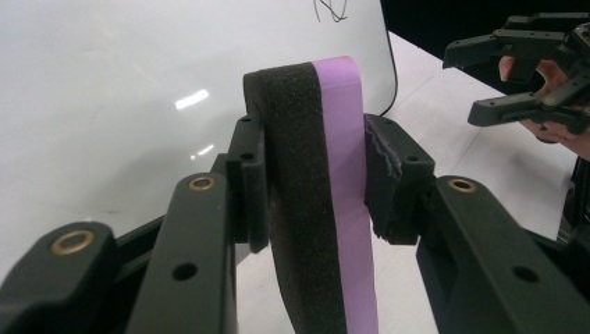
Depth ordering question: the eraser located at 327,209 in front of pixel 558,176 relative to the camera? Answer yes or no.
yes

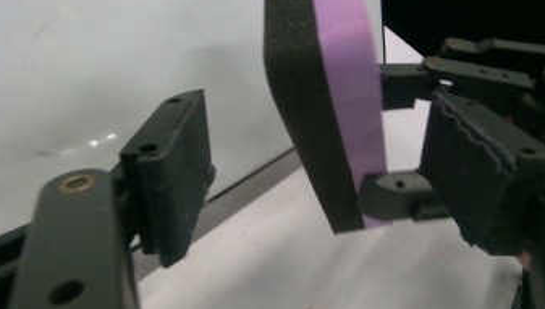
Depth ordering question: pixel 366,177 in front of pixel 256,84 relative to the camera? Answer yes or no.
yes

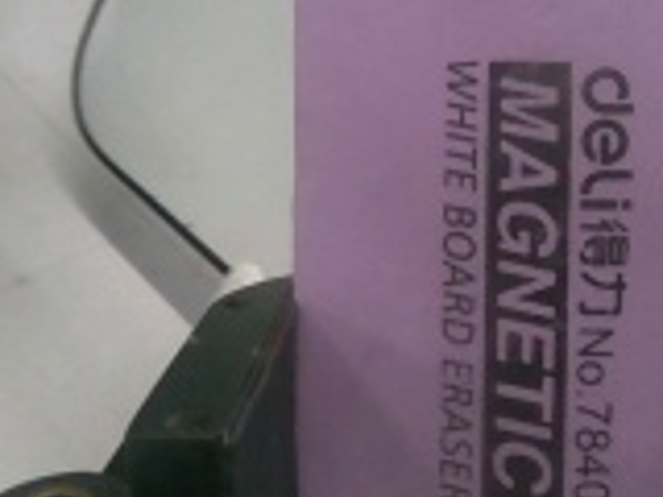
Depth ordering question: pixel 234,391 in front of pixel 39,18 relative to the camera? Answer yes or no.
yes

